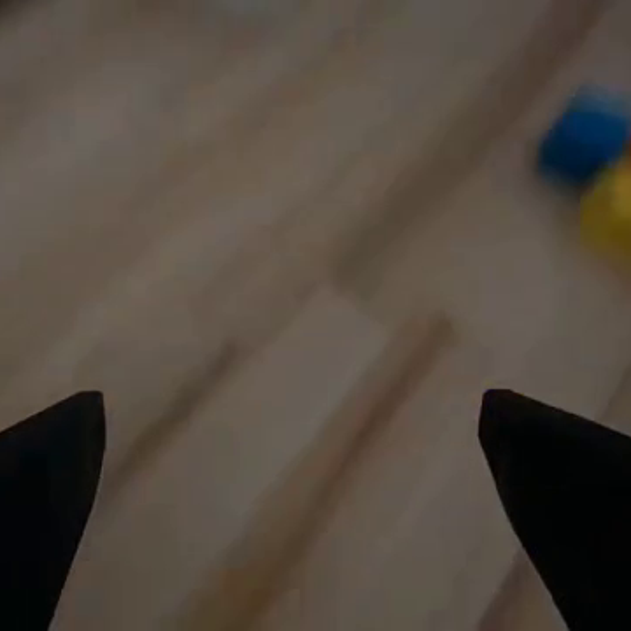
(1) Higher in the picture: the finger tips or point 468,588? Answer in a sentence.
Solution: In the picture, the finger tips appear higher than point 468,588.
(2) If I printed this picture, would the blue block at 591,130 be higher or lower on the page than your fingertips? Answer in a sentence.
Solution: In the picture, the blue block at 591,130 appears higher than the fingertips.
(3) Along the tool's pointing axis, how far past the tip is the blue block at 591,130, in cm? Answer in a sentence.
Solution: The forward distance from the fingertips along the approach axis to the blue block at 591,130 is 19.6 cm.
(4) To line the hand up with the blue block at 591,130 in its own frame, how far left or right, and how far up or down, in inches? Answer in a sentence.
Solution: To center the blue block at 591,130 on the tool axis, the gripper moves 6.2 in right and 1.9 in up.
